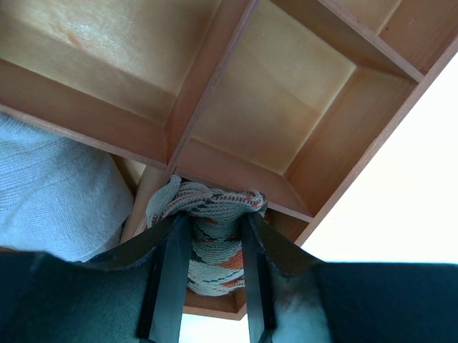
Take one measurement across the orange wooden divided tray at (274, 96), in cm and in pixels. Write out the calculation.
Actual span: about 15.7 cm
Edge pixels: (26, 122), (399, 122)
Span in the image = 399 - 26 = 373 px
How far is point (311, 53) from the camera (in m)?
0.15
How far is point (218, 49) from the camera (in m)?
0.11
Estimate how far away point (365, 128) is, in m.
0.14
